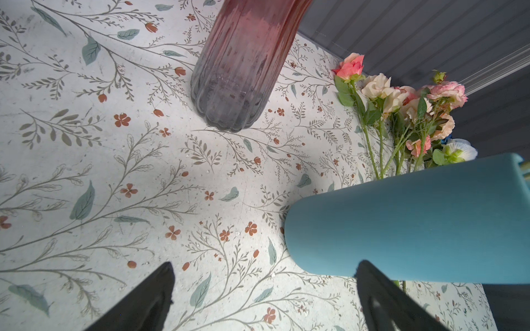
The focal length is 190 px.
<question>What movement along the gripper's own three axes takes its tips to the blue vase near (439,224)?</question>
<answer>To get to the blue vase near (439,224): 112 millimetres to the right, 2 millimetres up and 28 millimetres forward.</answer>
